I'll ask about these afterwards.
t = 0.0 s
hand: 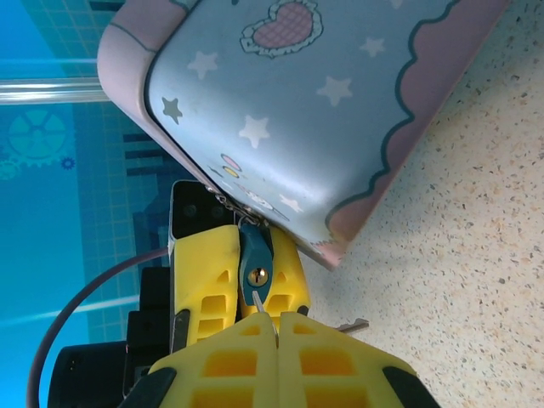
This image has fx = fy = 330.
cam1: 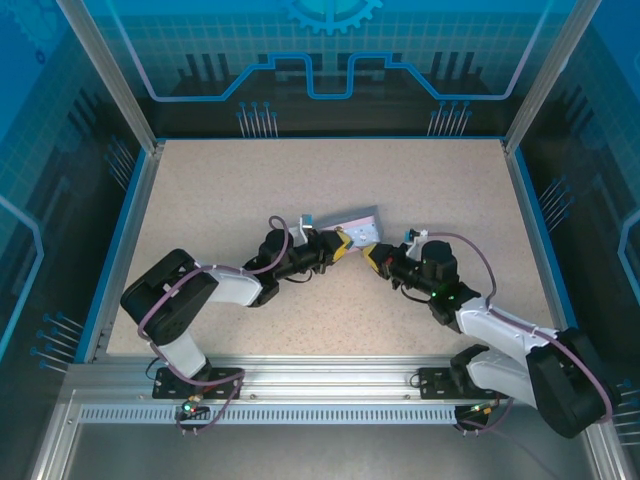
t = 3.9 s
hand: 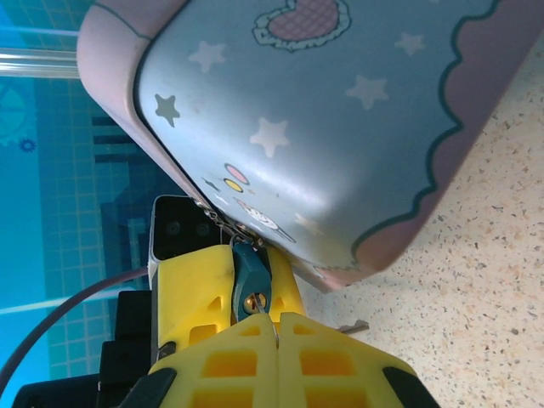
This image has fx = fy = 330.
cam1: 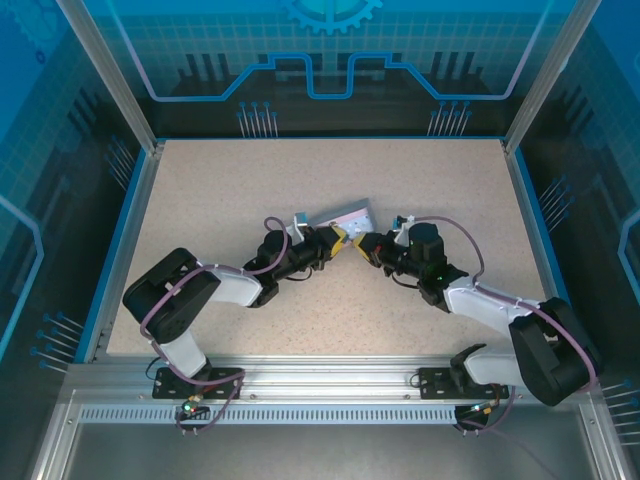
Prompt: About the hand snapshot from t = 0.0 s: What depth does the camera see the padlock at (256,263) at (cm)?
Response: I'd estimate 12.5 centimeters.

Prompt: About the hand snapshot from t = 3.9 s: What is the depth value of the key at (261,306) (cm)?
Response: Somewhere near 11.5 centimeters.

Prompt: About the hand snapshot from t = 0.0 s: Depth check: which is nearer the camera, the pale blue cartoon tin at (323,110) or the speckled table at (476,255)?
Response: The pale blue cartoon tin.

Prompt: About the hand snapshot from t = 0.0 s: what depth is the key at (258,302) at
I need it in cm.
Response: 13.1 centimeters from the camera.

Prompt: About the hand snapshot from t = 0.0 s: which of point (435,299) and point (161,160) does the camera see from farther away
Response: Point (161,160).

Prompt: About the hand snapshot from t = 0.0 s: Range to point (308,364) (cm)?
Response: Its depth is about 7.2 centimeters.

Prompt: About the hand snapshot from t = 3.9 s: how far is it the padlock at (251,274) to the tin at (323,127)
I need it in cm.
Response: Somewhere around 6.8 centimeters.

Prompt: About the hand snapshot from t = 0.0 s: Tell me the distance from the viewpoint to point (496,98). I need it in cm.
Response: Depth: 17.8 centimeters.

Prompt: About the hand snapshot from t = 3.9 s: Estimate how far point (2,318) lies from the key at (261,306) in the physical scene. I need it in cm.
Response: Best guess: 73.8 centimeters.

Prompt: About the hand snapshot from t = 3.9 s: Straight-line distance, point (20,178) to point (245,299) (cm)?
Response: It comes to 75.5 centimeters.

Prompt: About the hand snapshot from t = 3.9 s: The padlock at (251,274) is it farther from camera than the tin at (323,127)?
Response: yep

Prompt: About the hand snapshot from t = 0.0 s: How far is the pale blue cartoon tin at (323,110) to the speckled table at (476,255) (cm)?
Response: Estimated: 18.6 centimeters.

